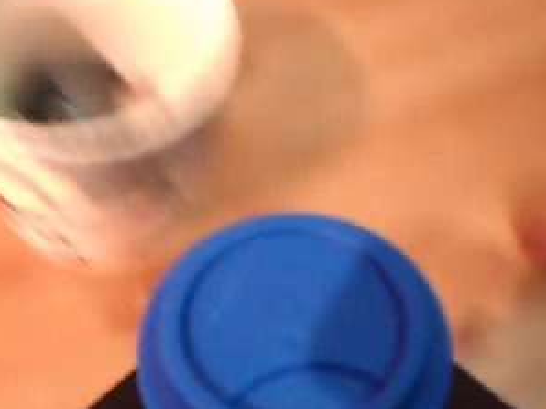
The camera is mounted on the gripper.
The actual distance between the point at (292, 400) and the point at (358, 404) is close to 0.007m.
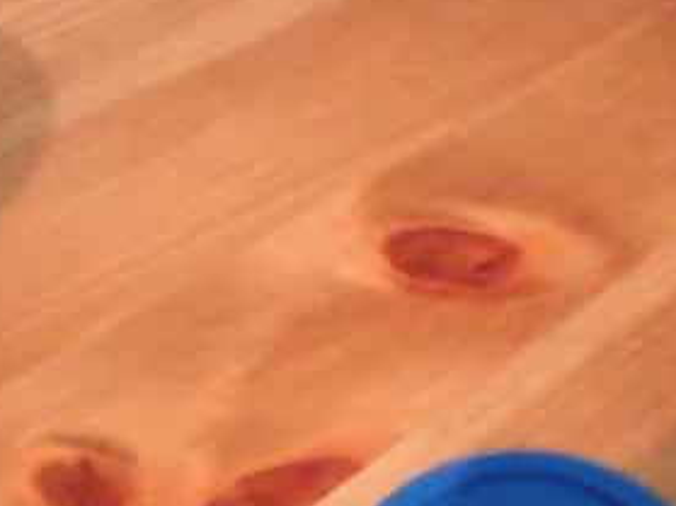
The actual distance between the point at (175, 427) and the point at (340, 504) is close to 0.027m.
